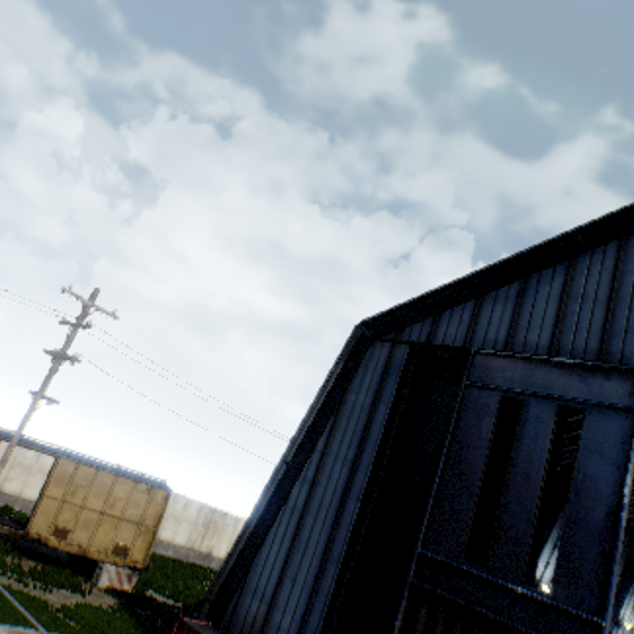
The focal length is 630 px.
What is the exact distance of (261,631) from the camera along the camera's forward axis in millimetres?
18833

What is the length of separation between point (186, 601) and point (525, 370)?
2107 cm

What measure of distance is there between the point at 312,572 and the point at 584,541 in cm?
764

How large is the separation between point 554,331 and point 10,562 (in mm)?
21964

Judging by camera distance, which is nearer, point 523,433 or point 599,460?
point 599,460

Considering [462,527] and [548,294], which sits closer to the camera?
[462,527]

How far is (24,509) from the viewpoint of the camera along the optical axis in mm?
35746

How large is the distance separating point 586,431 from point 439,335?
5.29 m

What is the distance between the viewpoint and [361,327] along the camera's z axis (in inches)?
826

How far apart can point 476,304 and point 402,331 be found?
8.59 feet

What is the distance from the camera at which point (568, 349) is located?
16530 mm

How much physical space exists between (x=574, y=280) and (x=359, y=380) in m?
7.26

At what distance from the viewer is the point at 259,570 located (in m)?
19.8

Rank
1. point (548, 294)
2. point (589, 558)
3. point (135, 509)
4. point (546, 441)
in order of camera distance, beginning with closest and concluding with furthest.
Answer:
point (589, 558) → point (546, 441) → point (548, 294) → point (135, 509)

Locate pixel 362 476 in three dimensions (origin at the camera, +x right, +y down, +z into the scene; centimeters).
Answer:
(134, 450, 1888)

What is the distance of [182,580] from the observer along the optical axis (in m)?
34.0

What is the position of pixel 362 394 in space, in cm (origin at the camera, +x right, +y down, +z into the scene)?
(145, 232, 2020)

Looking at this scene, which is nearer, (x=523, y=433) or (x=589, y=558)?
(x=589, y=558)

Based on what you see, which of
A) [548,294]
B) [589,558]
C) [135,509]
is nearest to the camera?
[589,558]

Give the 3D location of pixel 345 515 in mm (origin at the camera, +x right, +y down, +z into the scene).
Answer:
(812, 5524, 18694)

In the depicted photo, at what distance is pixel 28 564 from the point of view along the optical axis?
86.4 ft

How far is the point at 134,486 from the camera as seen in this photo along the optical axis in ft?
94.4

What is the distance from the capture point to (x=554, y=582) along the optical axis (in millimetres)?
14389
